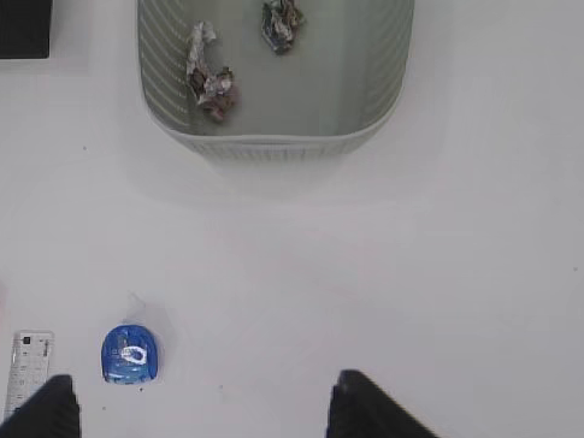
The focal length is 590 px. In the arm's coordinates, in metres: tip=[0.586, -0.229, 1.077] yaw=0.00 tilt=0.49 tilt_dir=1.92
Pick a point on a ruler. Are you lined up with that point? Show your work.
Ruler: at (33, 345)
Spot straight below the gripper: (267, 313)
Gap right in the image ≈ -0.171 m
Gap up in the image ≈ -0.023 m
Image right, in the arm's axes = (cos(yaw), sin(yaw)) = (cos(0.00), sin(0.00)) = (1.000, 0.000)
Image up, in the arm's axes = (-sin(yaw), cos(yaw)) = (0.000, 1.000)
Move = gap right · image right + gap up · image up = -0.171 · (1.000, 0.000) + (-0.023) · (0.000, 1.000) = (-0.171, -0.023) m
Goal = tip + move = (0.586, -0.229) + (-0.171, -0.023) = (0.415, -0.252) m
Distance to move = √((-0.171)² + (-0.023)²) = 0.173 m
Lined up (within 0.02 m)? 0.173 ≥ 0.02, so no
